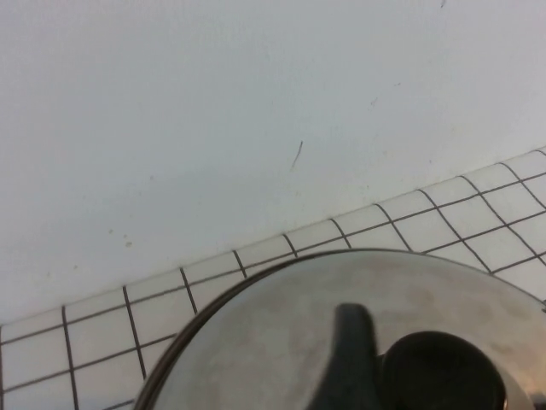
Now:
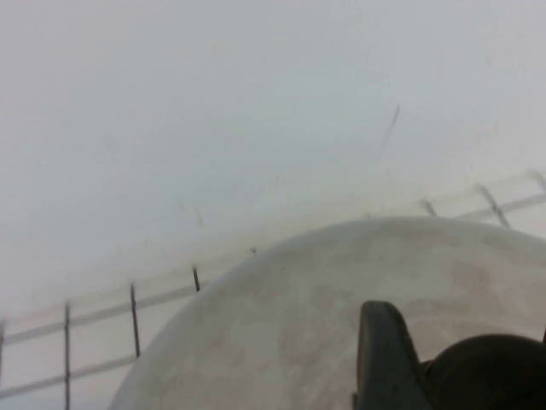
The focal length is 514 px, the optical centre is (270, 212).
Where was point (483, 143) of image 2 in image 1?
[375, 167]
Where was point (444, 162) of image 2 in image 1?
[344, 184]
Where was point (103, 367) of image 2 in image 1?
[35, 388]
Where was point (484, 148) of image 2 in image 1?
[376, 171]
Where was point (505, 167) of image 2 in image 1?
[396, 187]
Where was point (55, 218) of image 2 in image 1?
out of view
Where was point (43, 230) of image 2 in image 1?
out of view
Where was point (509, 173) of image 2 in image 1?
[400, 192]
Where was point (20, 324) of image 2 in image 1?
out of view
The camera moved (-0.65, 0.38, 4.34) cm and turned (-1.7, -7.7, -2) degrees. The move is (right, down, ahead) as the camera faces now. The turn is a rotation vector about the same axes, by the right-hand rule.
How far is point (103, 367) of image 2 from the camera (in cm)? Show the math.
In image 1: (35, 388)
Lens distortion: small
With the camera's turn undone = (35, 388) rotated by (1.7, 7.7, 2) degrees = (111, 356)
Parallax in y = 356 - 367 = -11 px
Pixels from centre = 356 - 212 = 144 px
Depth = (focal length · move down - pixels from centre · move ahead) / parallax = (514 · 0.38 - 144 · 4.34) / (-11) = (195.32 - 624.96) / (-11) = -429.64 / (-11) = 39.1 cm
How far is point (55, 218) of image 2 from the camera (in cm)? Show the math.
In image 1: out of view, so can't triangulate
Depth by eye ≈ 34.6 cm
